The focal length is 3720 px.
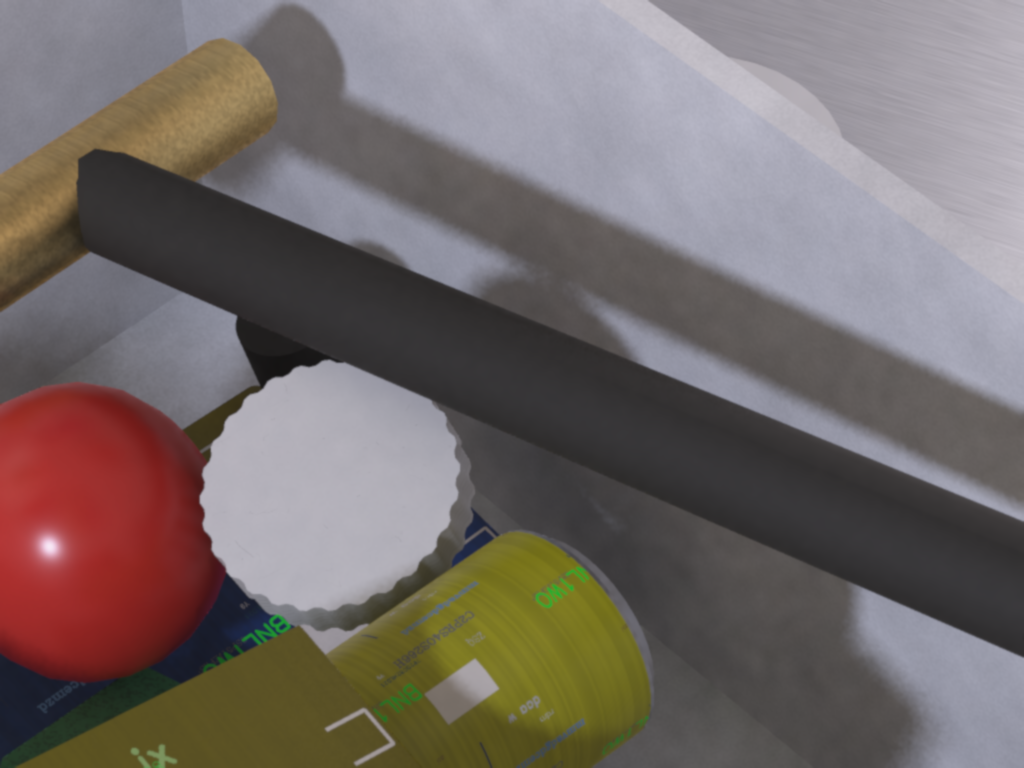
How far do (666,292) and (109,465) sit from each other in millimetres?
145

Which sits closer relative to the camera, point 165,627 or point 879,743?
point 165,627

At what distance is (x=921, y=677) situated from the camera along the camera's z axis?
0.897 m

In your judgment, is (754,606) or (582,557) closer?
(582,557)

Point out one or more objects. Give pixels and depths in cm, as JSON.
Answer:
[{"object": "cap", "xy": [336, 496], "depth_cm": 82.9}]

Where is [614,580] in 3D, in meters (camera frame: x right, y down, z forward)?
(0.027, 0.053, 0.994)

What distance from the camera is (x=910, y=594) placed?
739 mm

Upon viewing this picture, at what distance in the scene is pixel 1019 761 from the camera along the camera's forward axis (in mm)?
883

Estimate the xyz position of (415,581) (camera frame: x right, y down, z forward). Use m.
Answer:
(-0.021, 0.044, 0.821)

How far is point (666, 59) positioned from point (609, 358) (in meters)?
0.080

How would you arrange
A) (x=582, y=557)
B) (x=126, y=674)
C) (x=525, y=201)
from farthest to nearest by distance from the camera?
(x=525, y=201)
(x=126, y=674)
(x=582, y=557)

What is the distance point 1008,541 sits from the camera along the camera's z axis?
72.7 cm

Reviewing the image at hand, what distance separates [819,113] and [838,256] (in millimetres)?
304

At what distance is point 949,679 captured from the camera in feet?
2.910

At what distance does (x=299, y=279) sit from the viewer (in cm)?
83.1

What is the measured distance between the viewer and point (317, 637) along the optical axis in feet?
2.984

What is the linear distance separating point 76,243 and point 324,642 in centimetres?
11.7

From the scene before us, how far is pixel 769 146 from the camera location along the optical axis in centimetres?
82.0
